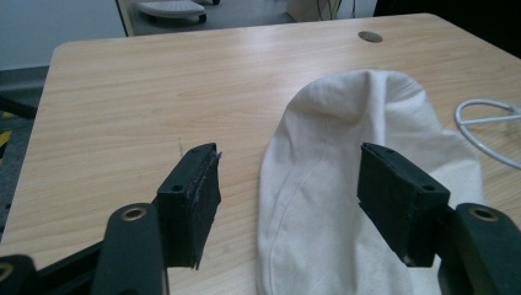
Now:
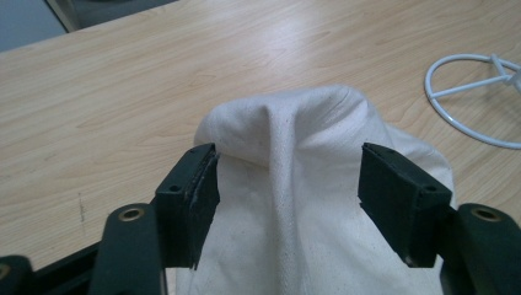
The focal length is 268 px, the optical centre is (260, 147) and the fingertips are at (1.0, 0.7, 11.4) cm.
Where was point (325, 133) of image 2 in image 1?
[396, 103]
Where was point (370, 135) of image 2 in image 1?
[426, 113]
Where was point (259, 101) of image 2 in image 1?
[361, 70]
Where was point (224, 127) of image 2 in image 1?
[328, 87]
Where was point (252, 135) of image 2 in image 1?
[350, 93]
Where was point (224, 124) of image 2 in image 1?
[328, 85]
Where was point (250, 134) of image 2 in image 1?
[349, 92]
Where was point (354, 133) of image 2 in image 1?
[416, 108]
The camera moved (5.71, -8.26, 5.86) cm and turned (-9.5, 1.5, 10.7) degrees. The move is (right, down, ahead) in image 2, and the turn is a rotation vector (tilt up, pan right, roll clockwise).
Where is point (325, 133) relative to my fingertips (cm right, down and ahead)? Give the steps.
Match in image 1: (396, 103)
Lens distortion: small
Without the rotation = (396, 103) rotated by (9.5, -1.5, -10.7) degrees = (379, 31)
Parallax in y = 31 - 133 = -102 px
Pixels from centre = 31 - 147 = -116 px
Depth = (focal length * move down - pixels from centre * move ahead) / parallax = (268 * (-8.26) - (-116) * 5.86) / (-102) = (-2213.68 - (-679.76)) / (-102) = -1533.92 / (-102) = 15.0 cm
Right of the camera = (x - centre x) * depth / focal length = (325 - 260) * 15.0 / 268 = 3.6 cm
Down from the camera = (y - centre y) * depth / focal length = (133 - 147) * 15.0 / 268 = -0.8 cm
Offset = (right, down, depth) - fingertips = (3.6, -0.8, 15.0) - (1.0, 0.7, 11.4) = (2.6, -1.5, 3.6) cm
If I closed now, would that point be between the fingertips? no
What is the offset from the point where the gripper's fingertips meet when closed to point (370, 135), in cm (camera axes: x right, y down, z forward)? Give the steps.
Match in image 1: (426, 113)
Lens distortion: small
Without the rotation = (426, 113) rotated by (9.5, -1.5, -10.7) degrees = (410, 37)
Parallax in y = 37 - 135 = -98 px
Pixels from centre = 37 - 147 = -110 px
Depth = (focal length * move down - pixels from centre * move ahead) / parallax = (268 * (-8.26) - (-110) * 5.86) / (-98) = (-2213.68 - (-644.6)) / (-98) = -1569.08 / (-98) = 16.0 cm
Right of the camera = (x - centre x) * depth / focal length = (370 - 260) * 16.0 / 268 = 6.6 cm
Down from the camera = (y - centre y) * depth / focal length = (135 - 147) * 16.0 / 268 = -0.7 cm
Offset = (right, down, depth) - fingertips = (6.6, -0.7, 16.0) - (1.0, 0.7, 11.4) = (5.6, -1.4, 4.6) cm
If I closed now, would that point be between the fingertips? no
